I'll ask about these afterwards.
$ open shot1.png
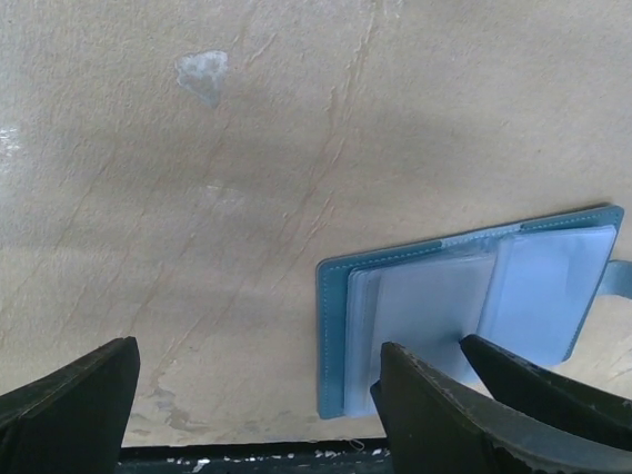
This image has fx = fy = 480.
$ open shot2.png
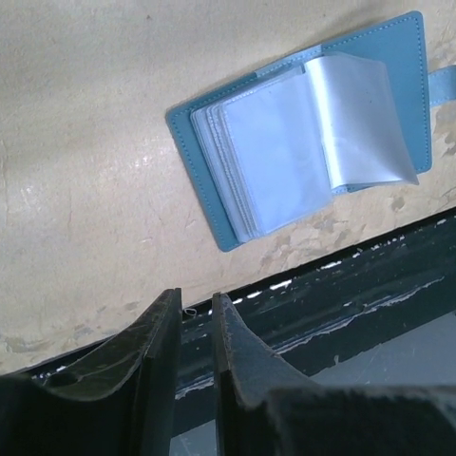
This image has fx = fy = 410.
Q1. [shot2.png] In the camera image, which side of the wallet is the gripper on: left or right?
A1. left

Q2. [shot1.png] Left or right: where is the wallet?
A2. right

